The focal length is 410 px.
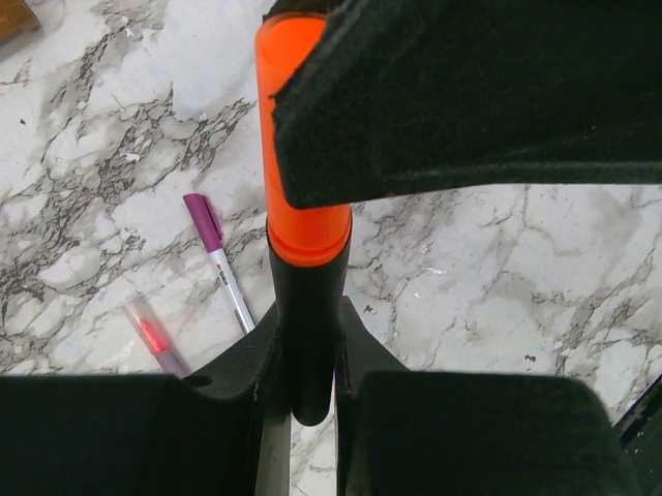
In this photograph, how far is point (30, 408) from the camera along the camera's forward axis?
3.2 centimetres

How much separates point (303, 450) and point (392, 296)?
12.7 cm

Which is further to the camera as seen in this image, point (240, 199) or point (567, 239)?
point (567, 239)

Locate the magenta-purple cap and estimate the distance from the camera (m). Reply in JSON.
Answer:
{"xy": [204, 219], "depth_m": 0.270}

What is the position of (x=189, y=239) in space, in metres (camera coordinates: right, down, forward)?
(-0.099, -0.009, 0.278)

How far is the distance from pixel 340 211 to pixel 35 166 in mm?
280

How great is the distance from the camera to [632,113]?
0.170 feet

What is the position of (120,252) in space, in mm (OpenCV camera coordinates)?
(-144, 0, 270)

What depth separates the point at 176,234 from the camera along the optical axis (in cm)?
27.6

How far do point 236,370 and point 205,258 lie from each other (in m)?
0.211

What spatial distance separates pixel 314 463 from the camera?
287mm

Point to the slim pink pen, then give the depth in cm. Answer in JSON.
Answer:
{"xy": [153, 335], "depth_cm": 26.3}

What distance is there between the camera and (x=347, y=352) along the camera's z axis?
91 millimetres

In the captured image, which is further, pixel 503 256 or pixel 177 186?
pixel 503 256

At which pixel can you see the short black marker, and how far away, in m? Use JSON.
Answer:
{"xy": [307, 311], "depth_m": 0.089}

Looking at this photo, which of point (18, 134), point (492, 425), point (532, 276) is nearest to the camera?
point (492, 425)

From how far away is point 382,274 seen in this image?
0.298 m

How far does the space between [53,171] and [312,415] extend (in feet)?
0.823

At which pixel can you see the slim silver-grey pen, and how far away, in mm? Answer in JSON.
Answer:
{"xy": [233, 295], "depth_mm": 275}

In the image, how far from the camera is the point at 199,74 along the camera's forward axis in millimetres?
281

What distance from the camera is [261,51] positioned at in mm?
61
